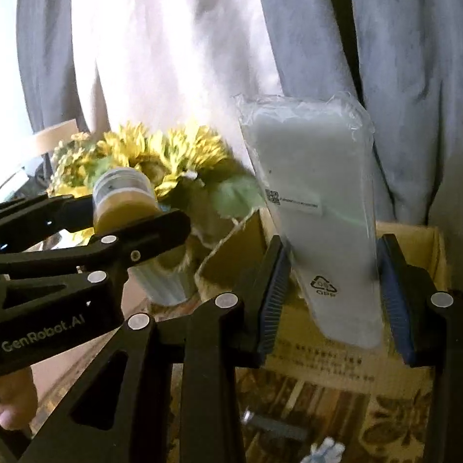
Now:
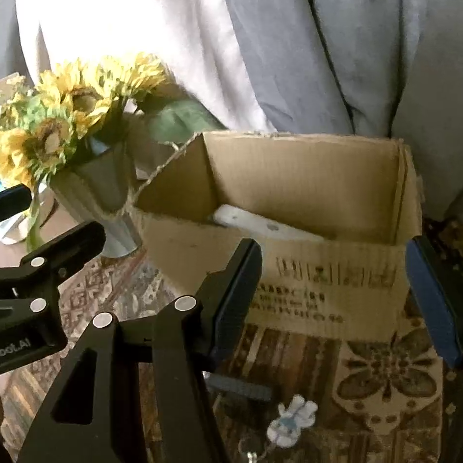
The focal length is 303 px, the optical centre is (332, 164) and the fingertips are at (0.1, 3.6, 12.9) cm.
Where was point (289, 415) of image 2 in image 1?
[319, 453]
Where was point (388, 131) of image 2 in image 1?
[425, 218]
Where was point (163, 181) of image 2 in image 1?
[224, 253]
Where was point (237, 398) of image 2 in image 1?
[274, 436]
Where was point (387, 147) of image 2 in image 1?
[423, 234]
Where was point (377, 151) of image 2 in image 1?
[414, 237]
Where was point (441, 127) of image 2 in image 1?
out of view
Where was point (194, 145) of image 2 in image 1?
[252, 221]
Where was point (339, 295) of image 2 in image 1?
[373, 360]
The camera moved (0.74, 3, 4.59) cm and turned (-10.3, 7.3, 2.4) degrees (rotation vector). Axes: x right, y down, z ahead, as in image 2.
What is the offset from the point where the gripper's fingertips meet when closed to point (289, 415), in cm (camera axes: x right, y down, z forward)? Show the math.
Match in image 1: (319, 453)
Lens distortion: too large to triangulate
Estimated depth ≈ 17.9 cm
Right of the camera ≈ -3.4 cm
Down from the camera ≈ 20.1 cm
Offset = (right, down, depth) - fingertips = (-3.4, 20.1, 17.9) - (0.1, 3.6, 12.9) = (-3.5, 16.5, 5.0) cm
Between the fingers? no
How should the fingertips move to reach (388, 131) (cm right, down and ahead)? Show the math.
Match in image 1: (425, 218)
Lens distortion: too large to triangulate
Estimated depth ≈ 33.5 cm
Right of the camera = (x - centre x) × depth / focal length = (388 - 332) × 33.5 / 303 = 6.2 cm
Down from the camera = (y - centre y) × depth / focal length = (131 - 164) × 33.5 / 303 = -3.6 cm
Offset = (right, down, depth) - fingertips = (6.2, -3.6, 33.5) - (0.1, 3.6, 12.9) = (6.1, -7.2, 20.6) cm
Between the fingers? no
